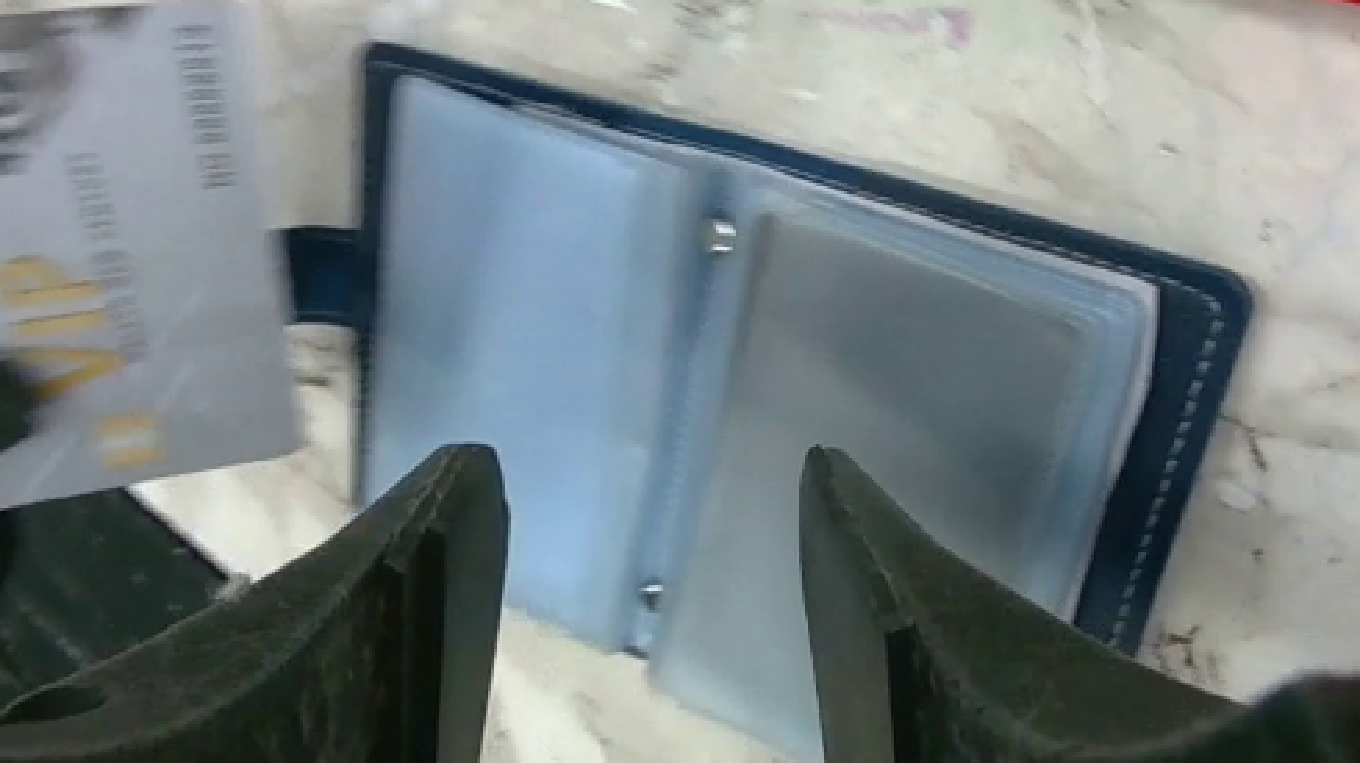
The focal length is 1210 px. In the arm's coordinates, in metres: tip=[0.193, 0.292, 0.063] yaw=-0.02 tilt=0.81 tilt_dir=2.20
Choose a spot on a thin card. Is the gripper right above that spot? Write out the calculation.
Thin card: at (9, 153)
Where the gripper would land: (815, 378)
Error right in the image ≈ -0.071 m
Error up in the image ≈ 0.040 m
Image right, in the arm's axes = (cos(yaw), sin(yaw)) = (cos(-0.02), sin(-0.02)) = (1.000, -0.020)
Image up, in the arm's axes = (-sin(yaw), cos(yaw)) = (0.020, 1.000)
Move = error right * image right + error up * image up = -0.071 * (1.000, -0.020) + 0.040 * (0.020, 1.000) = (-0.070, 0.041) m
Goal = tip + move = (0.193, 0.292) + (-0.070, 0.041) = (0.123, 0.333) m
Length of the move = sqrt((-0.070)^2 + 0.041^2) = 0.081 m
Lined up (within 0.02 m)? 0.081 >= 0.02, so no
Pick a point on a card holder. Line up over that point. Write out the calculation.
Card holder: at (653, 301)
Where the gripper would land: (815, 378)
Error right in the image ≈ -0.029 m
Error up in the image ≈ 0.009 m
Image right, in the arm's axes = (cos(yaw), sin(yaw)) = (cos(-0.02), sin(-0.02)) = (1.000, -0.020)
Image up, in the arm's axes = (-sin(yaw), cos(yaw)) = (0.020, 1.000)
Move = error right * image right + error up * image up = -0.029 * (1.000, -0.020) + 0.009 * (0.020, 1.000) = (-0.029, 0.010) m
Goal = tip + move = (0.193, 0.292) + (-0.029, 0.010) = (0.164, 0.302) m
Length of the move = sqrt((-0.029)^2 + 0.010^2) = 0.031 m
Lined up to begin with (within 0.02 m)? 0.031 >= 0.02, so no
